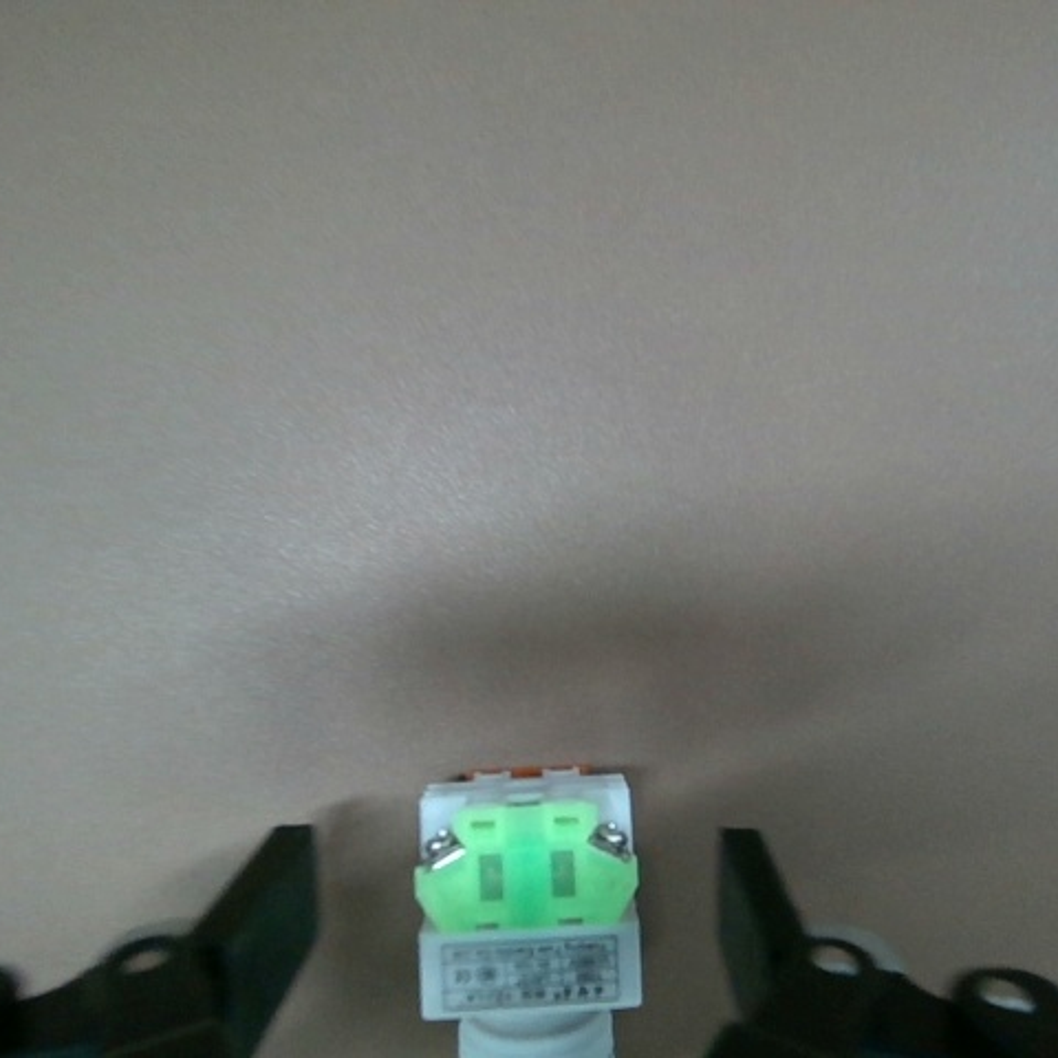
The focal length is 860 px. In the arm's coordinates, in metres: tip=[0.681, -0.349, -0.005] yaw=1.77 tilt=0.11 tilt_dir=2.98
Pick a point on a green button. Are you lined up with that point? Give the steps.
Green button: pixel (525, 893)
Spot straight below the gripper: (517, 861)
Gap right in the picture ≈ 0.002 m
Gap up in the picture ≈ 0.002 m
Picture right, in the arm's axes = (cos(yaw), sin(yaw)) = (cos(1.77), sin(1.77)) = (-0.198, 0.980)
Picture up, in the arm's axes = (-sin(yaw), cos(yaw)) = (-0.980, -0.198)
Move = gap right × picture right + gap up × picture up = 0.002 × (-0.198, 0.980) + 0.002 × (-0.980, -0.198) = (-0.002, 0.002) m
Target = tip + move = (0.681, -0.349) + (-0.002, 0.002) = (0.679, -0.347) m
Length of the move = √((-0.002)² + 0.002²) = 0.003 m
Lined up (within 0.02 m)? 0.003 < 0.02, so yes
